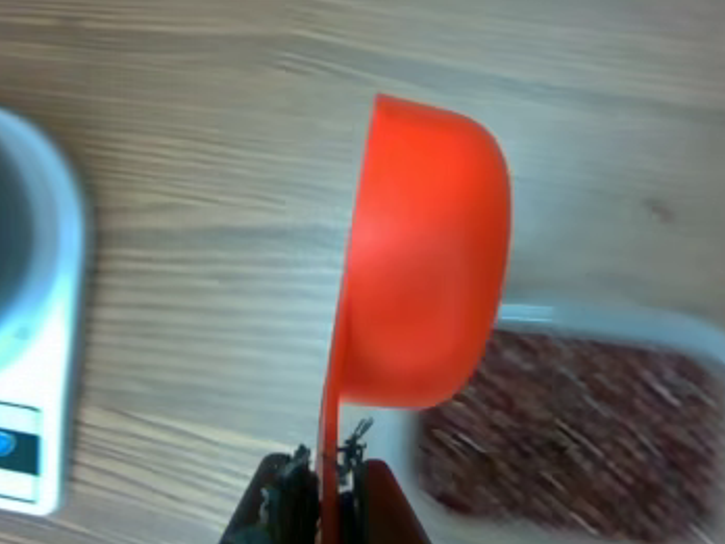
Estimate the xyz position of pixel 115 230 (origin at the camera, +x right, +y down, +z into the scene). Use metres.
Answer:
(-0.139, -0.024, 0.376)

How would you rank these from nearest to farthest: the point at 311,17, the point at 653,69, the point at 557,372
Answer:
the point at 557,372 → the point at 653,69 → the point at 311,17

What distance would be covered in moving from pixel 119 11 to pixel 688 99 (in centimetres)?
30.8

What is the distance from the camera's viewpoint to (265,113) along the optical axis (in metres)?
0.362

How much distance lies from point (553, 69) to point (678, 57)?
6.0 cm

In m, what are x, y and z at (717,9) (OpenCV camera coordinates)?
(0.173, -0.128, 0.326)

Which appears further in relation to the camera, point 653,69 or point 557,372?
point 653,69

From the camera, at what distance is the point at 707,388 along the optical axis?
0.973ft

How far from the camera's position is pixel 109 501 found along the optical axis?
378 millimetres

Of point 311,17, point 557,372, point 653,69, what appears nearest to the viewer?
point 557,372

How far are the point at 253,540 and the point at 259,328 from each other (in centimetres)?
29.9

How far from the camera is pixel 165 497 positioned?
1.222 feet

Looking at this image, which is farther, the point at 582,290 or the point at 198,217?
the point at 198,217

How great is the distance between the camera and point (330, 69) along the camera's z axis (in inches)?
14.03

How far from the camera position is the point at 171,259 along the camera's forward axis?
1.218 ft

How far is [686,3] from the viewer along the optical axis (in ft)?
1.078

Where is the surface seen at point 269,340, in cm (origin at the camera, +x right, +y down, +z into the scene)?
(-5.0, 3.6, 36.3)

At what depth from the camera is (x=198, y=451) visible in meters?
0.370

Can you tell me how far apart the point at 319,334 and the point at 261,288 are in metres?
0.040

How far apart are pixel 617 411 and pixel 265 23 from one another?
0.869 ft

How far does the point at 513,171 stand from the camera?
342 millimetres

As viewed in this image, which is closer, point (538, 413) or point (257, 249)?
point (538, 413)

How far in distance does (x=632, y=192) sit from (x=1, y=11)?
1.211 ft
